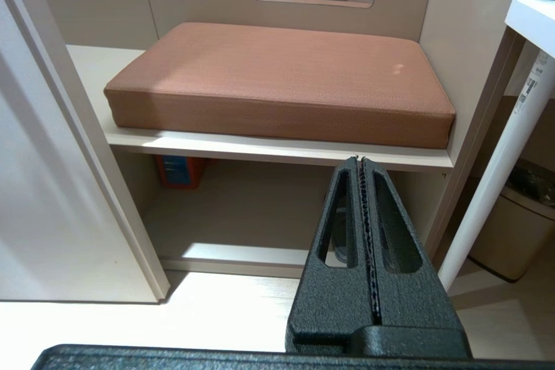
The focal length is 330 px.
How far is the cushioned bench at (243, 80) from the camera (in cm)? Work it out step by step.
True size ≈ 66.0 cm
Edges: (120, 72), (446, 94)
Apparent size = √((446 − 120)² + (94 − 72)²) = 327 px
Depth = focal length × true size ÷ apparent size = 330 × 66.0 ÷ 327 = 66.6 cm
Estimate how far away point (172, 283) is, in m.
0.874
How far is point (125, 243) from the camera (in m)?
0.684
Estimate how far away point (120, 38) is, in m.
0.977
